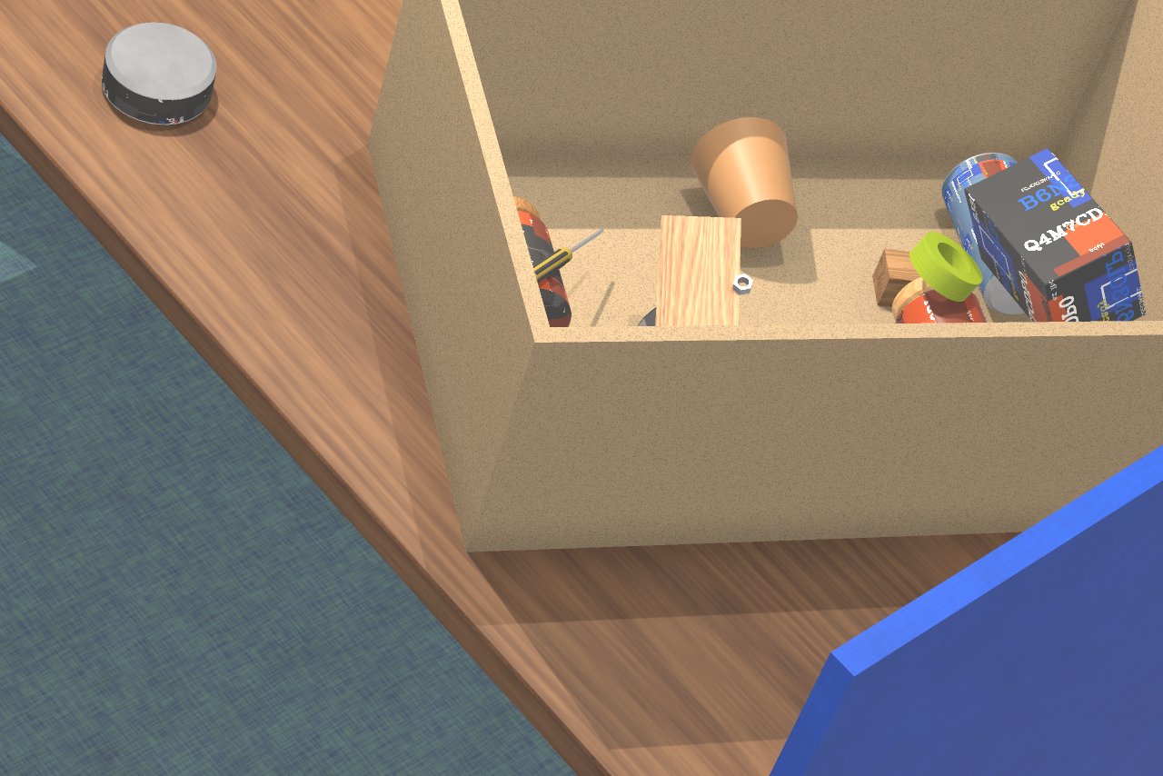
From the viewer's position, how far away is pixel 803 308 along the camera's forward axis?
7.374ft

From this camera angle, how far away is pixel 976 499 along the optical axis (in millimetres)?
2103

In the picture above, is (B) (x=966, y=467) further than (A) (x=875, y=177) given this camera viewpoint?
No

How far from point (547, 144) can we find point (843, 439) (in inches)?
16.29

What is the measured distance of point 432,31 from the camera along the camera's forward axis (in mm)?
2074

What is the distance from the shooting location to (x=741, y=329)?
6.255 feet

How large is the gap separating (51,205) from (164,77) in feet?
3.134

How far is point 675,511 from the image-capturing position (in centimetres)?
203.2

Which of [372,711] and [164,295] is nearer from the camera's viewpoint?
[164,295]

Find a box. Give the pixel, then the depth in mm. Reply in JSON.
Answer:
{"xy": [1054, 244], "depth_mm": 2129}

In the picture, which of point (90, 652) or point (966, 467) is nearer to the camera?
point (966, 467)

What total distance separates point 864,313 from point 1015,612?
497 millimetres

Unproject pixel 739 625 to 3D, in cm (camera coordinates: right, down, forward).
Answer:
(11.0, 16.6, 202.8)

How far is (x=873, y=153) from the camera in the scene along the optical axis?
7.806 ft

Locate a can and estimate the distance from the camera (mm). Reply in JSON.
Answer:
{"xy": [158, 74], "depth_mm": 2207}

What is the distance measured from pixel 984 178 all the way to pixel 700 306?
34.9cm

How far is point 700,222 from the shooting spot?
84.16 inches

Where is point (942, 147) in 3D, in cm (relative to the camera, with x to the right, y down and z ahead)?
(29.8, -19.8, 239.3)

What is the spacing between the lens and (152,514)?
2.882m
